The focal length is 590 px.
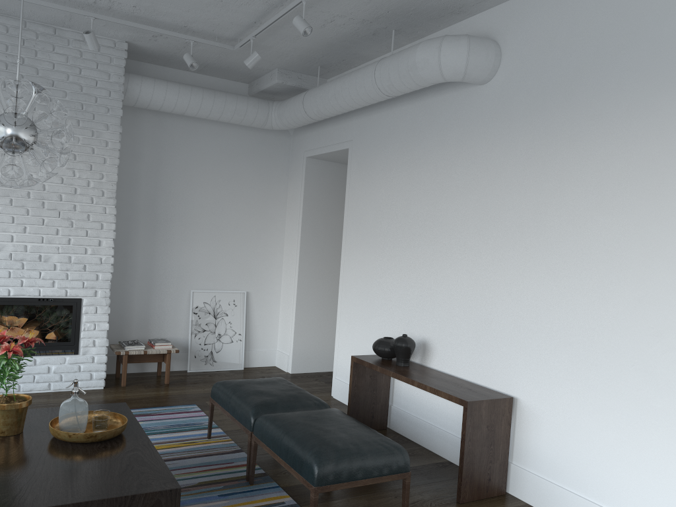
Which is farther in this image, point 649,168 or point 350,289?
point 350,289

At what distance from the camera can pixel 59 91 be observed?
202 inches

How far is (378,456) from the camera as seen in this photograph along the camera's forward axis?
3037 mm

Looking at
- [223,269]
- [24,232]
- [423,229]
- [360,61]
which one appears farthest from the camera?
[223,269]

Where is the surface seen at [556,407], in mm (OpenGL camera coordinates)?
(1288, -907, -3446)

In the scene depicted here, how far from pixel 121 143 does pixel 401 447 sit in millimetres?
4380

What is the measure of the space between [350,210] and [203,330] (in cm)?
217

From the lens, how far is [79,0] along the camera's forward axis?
4.50m

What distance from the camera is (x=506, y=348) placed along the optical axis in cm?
381

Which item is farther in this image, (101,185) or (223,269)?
(223,269)

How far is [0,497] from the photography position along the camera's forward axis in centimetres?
233

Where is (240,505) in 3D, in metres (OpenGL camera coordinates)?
(-0.54, -1.40, -3.26)

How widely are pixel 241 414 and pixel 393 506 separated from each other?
108 cm

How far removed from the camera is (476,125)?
417 cm

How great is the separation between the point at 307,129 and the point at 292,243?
1.29m

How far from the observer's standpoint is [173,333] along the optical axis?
632 centimetres

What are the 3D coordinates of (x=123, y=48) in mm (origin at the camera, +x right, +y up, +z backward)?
(-1973, 1882, -5375)

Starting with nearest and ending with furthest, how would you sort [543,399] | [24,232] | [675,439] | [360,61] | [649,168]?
[675,439], [649,168], [543,399], [24,232], [360,61]

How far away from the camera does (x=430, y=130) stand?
4620 millimetres

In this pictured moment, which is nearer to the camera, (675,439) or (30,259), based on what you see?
(675,439)

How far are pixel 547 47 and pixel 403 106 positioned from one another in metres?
1.51

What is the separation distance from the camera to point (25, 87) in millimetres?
3067

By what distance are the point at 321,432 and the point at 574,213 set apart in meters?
1.91
